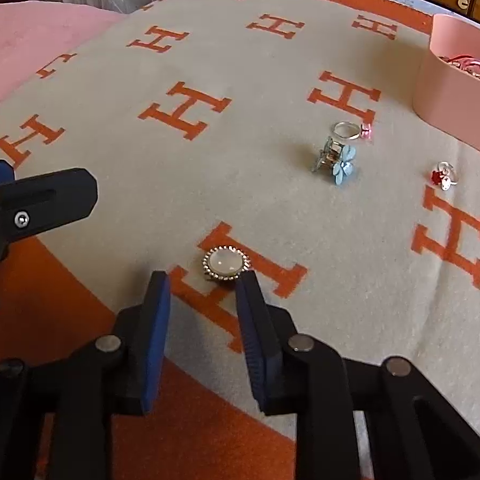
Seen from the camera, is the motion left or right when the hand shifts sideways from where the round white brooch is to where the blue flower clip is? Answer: right
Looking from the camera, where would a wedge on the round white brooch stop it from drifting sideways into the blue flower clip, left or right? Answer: right
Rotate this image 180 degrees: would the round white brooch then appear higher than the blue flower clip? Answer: yes
